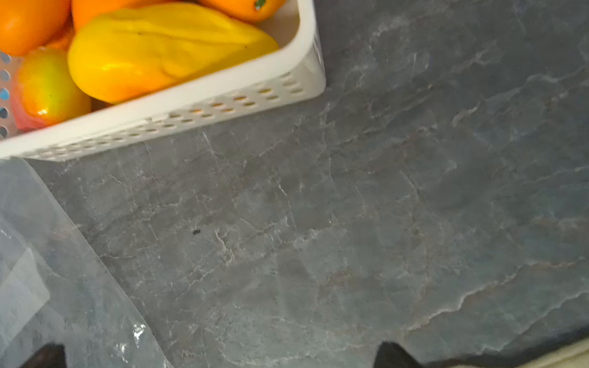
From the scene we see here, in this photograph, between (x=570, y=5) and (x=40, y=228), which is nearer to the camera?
(x=570, y=5)

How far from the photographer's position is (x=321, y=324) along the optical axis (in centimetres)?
22.0

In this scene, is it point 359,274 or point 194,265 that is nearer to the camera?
point 359,274

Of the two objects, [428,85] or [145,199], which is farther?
[145,199]

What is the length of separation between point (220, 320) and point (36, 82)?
0.178 metres

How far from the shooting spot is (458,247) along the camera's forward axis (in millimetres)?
209

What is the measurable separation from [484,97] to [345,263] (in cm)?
10.9

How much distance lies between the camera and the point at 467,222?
209 millimetres

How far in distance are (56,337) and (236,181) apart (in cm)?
19.6

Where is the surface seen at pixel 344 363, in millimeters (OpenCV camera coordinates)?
(25, 92, 216)

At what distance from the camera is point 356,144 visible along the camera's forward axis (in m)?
0.224

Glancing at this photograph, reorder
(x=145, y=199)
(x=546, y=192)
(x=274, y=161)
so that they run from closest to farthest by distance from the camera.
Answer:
(x=546, y=192) < (x=274, y=161) < (x=145, y=199)

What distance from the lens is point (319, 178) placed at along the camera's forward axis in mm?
227

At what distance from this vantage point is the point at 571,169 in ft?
0.662

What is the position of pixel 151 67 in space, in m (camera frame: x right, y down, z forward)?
(-0.073, -0.056, 0.170)

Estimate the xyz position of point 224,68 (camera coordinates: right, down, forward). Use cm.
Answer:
(-3.8, -5.8, 18.6)

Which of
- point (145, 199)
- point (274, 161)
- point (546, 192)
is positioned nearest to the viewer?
point (546, 192)

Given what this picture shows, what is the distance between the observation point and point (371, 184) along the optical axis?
0.723ft

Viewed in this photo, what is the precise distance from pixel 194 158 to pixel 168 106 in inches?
3.51

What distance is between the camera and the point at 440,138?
0.704ft

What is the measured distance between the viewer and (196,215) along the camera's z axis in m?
0.244

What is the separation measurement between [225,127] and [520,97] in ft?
0.532

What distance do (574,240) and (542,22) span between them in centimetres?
10.1
